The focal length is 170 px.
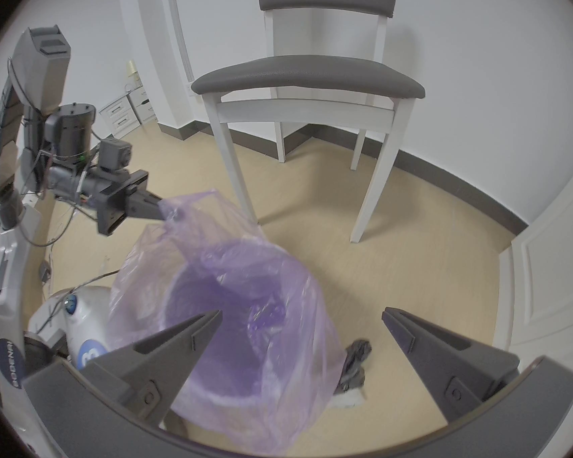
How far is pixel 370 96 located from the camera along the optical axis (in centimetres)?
45.1

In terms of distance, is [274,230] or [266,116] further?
[274,230]

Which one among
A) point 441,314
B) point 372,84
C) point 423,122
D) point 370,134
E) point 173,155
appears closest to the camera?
point 372,84

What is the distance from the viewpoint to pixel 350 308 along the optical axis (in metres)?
0.41

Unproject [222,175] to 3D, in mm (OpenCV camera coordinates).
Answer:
(-299, -246, 774)

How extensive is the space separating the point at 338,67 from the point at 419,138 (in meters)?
0.62

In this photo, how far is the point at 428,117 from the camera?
0.47 meters

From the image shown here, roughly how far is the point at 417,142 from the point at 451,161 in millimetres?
169

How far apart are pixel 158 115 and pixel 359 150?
154.1cm

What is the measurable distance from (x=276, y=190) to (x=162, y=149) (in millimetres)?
1057

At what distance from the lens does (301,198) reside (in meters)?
0.64

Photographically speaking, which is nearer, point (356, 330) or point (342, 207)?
point (356, 330)

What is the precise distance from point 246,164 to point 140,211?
686 mm

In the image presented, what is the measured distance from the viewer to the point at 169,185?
2.589 ft

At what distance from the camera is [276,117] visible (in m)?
0.27

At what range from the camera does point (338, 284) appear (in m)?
0.45

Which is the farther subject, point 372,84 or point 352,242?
point 352,242

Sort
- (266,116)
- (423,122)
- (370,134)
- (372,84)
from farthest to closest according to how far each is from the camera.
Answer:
(370,134) > (423,122) > (266,116) > (372,84)

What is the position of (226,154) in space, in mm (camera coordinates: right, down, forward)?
(-137, -165, 364)

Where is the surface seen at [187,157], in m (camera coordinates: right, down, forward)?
(-0.596, -0.423, 0.927)

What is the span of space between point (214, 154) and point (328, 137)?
63.1 centimetres

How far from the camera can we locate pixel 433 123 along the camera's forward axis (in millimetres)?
469

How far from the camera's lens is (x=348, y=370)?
0.22 meters
